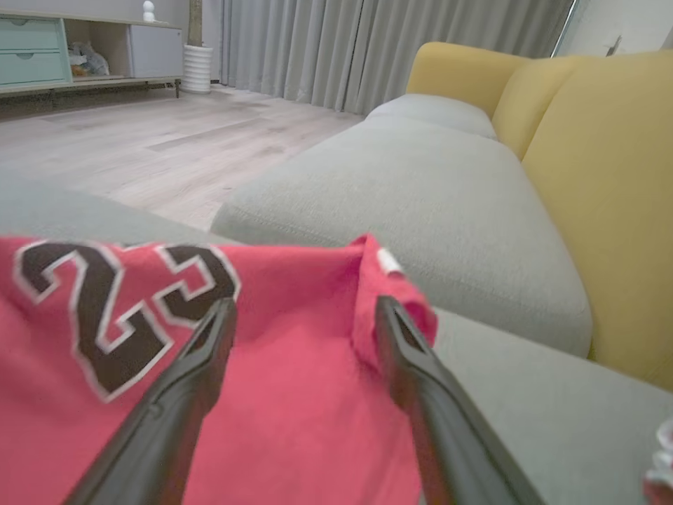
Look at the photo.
Between the yellow backrest at pixel (636,211) and the wooden floor at pixel (146,134), the greater distance from the camera belongs to the wooden floor.
From where the picture was taken, the garment at pixel (27,393) is about 12.6 centimetres away.
The point at (551,420) appears at a camera distance of 22.3 centimetres.
The actual distance between the wooden floor at pixel (146,134) and the garment at pixel (27,393) is close to 203.9 centimetres.
